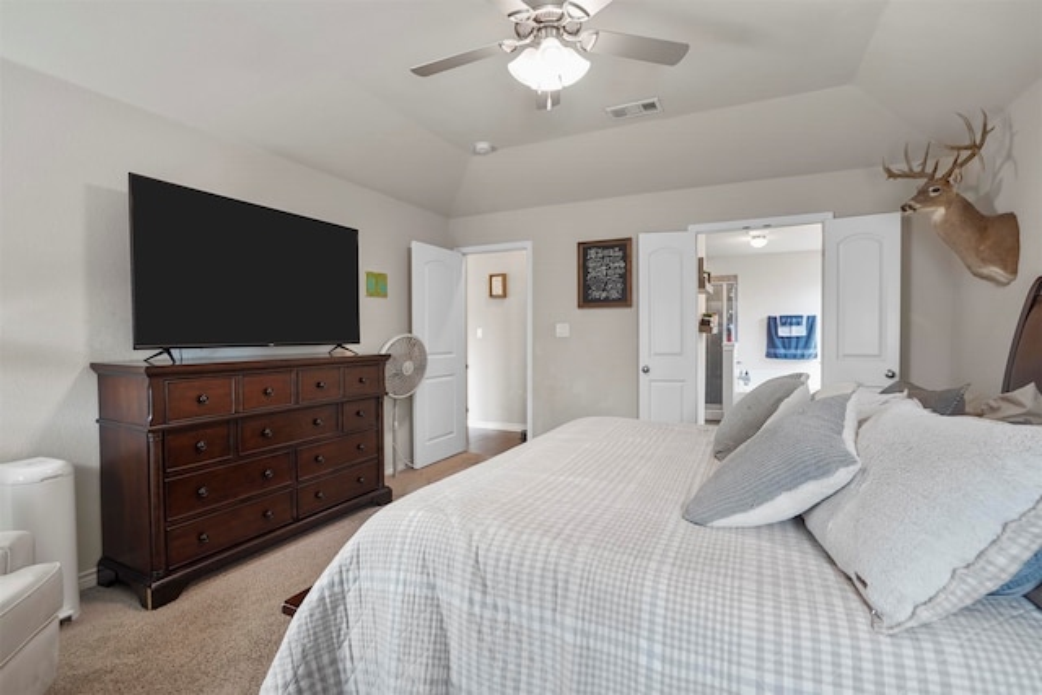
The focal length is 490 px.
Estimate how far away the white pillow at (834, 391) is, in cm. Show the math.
Opposite edges: (812, 395), (861, 386)
True span ≈ 19.2 cm
Span in the image = sqrt((861 - 812)^2 + (395 - 386)^2) = 50 px
Depth = focal length * true span / span in the image = 490 * 19.2 / 50 = 188.2 cm
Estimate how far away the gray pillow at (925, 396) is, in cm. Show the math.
Opposite edges: (881, 392), (966, 400)
True span ≈ 29.5 cm
Span in the image = sqrt((966 - 881)^2 + (400 - 392)^2) = 85 px
Depth = focal length * true span / span in the image = 490 * 29.5 / 85 = 170.1 cm
